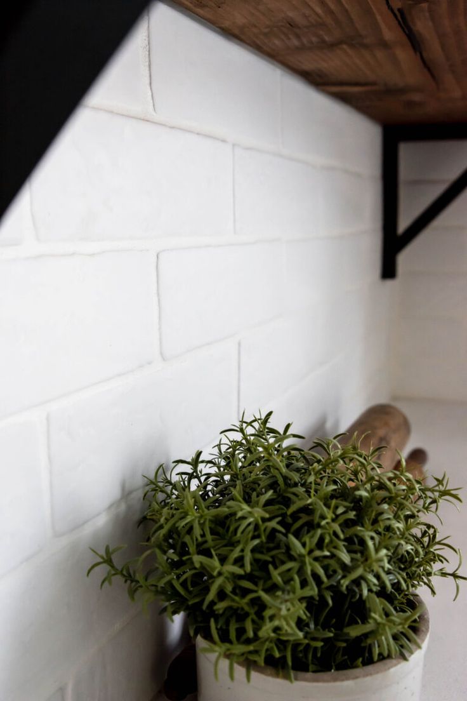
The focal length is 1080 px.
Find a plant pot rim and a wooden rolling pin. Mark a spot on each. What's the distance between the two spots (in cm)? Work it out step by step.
Plant pot rim: pixel (355, 670), depth: about 62.1 cm
Wooden rolling pin: pixel (381, 432), depth: about 104.3 cm
Gap across the image: about 12.7 cm
Depth gap = 104.3 - 62.1 = 42.2 cm
Straight-line distance = sqrt(gap across the image^2 + depth gap^2) = sqrt(12.7^2 + 42.2^2) = 44.1 cm
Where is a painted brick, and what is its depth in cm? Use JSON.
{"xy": [131, 181], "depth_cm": 67.4}
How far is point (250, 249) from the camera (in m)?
0.849
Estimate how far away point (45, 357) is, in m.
0.617
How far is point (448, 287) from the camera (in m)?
1.365
